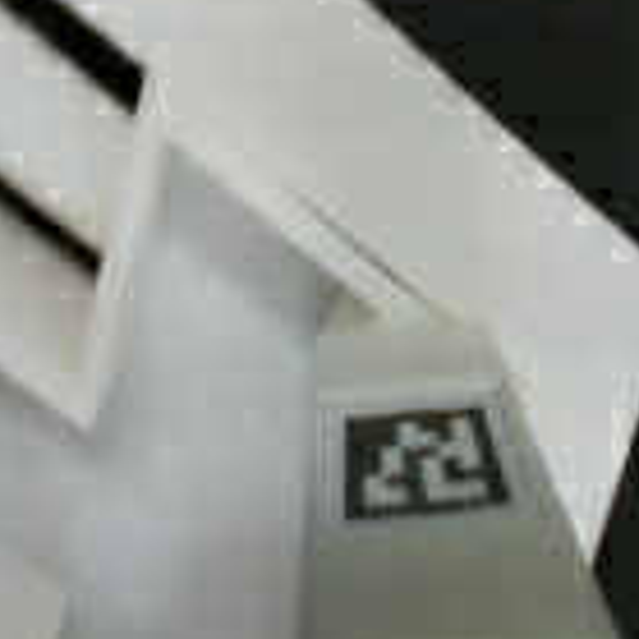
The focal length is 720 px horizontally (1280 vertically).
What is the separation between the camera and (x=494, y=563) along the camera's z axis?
73mm

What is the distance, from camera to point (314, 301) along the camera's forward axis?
0.150 m

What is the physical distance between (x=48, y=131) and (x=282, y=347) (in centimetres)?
4.9

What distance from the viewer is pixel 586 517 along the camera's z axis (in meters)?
0.128

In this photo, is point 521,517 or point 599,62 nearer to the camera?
point 521,517

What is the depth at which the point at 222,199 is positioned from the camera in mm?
147

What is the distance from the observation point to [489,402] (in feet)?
0.305

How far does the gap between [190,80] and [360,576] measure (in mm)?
61

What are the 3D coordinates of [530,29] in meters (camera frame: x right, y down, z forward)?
(0.043, -0.033, 0.144)

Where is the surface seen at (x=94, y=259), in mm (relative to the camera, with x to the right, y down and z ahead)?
(-44, -7, 151)

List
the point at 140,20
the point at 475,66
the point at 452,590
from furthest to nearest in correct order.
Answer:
the point at 475,66, the point at 140,20, the point at 452,590

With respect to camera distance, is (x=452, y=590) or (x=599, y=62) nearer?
(x=452, y=590)

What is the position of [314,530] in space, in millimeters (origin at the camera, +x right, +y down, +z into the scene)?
(-1, 13, 79)

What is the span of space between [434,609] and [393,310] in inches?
2.21

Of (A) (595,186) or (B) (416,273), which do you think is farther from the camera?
(A) (595,186)

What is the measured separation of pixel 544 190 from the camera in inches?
4.71

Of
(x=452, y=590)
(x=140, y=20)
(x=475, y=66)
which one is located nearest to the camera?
(x=452, y=590)

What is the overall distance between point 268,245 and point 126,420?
3.6cm

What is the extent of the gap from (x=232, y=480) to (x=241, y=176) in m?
0.049

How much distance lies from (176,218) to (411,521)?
82mm

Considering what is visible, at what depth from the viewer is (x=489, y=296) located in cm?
12.2

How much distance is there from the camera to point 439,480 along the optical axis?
83 mm

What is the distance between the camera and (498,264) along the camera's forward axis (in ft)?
0.398
